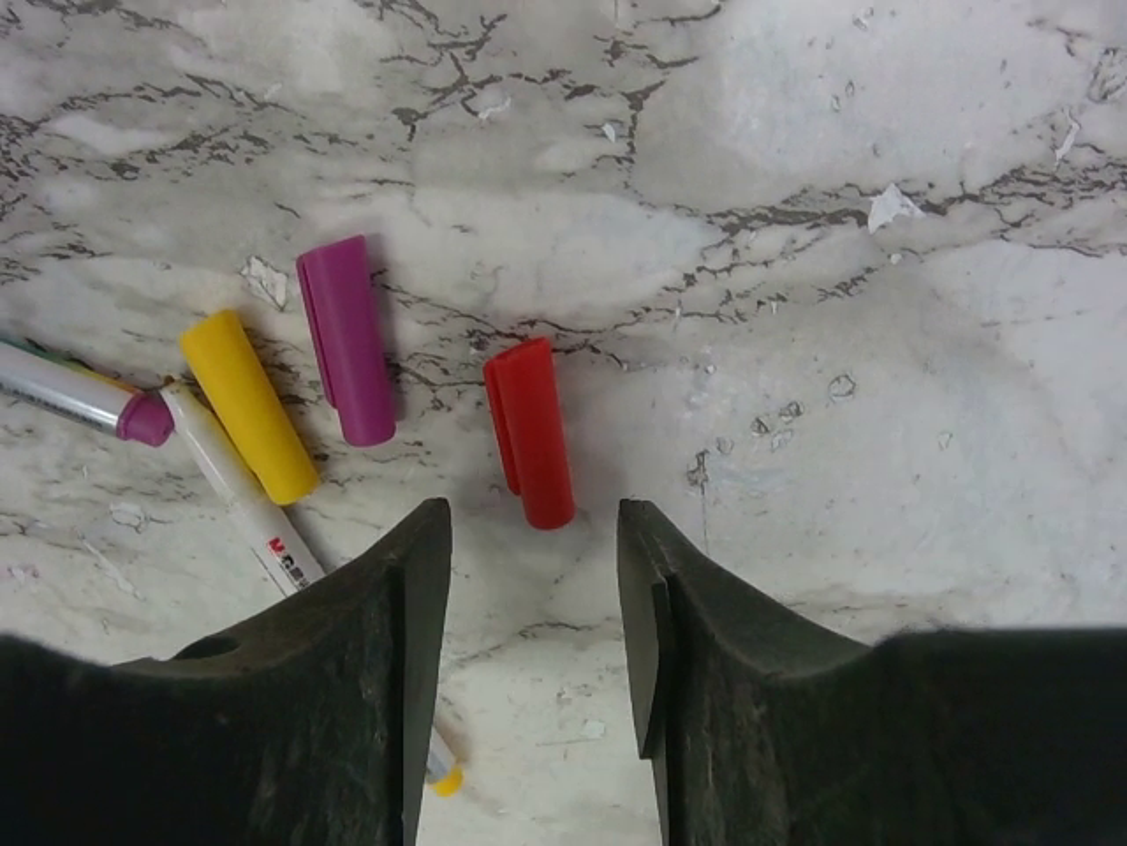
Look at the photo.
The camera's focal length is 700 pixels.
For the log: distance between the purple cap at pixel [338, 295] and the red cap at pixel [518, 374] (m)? approximately 0.037 m
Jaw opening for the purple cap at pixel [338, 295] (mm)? approximately 13 mm
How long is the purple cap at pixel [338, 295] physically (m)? approximately 0.040 m
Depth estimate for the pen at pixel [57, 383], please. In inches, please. approximately 5.4 in
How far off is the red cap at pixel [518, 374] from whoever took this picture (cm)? approximately 13.6 cm
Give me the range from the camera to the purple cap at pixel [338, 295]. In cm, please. approximately 12.8 cm
